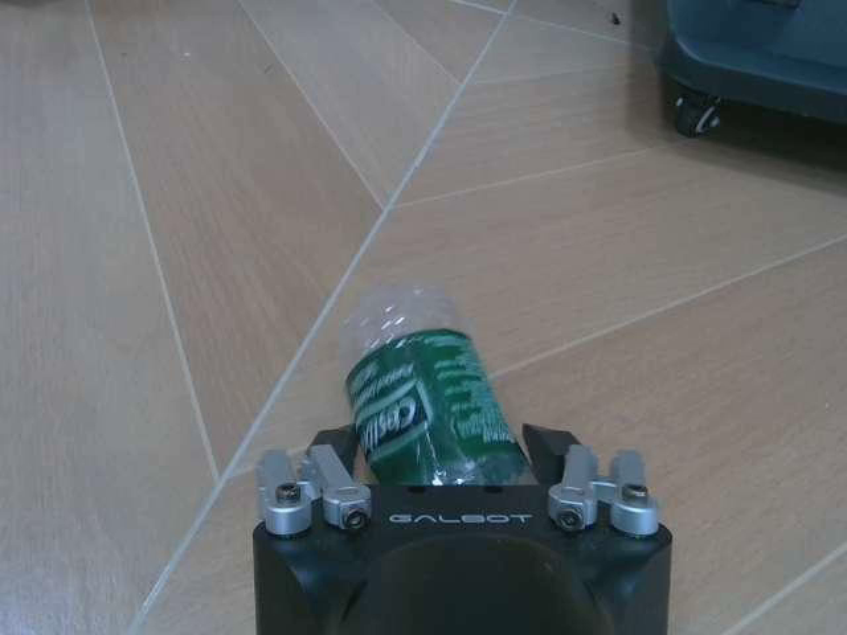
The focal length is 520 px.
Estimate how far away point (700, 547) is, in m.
0.218
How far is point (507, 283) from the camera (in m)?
0.306
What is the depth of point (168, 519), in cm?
20.4
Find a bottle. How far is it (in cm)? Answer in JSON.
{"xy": [430, 426], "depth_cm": 18.5}
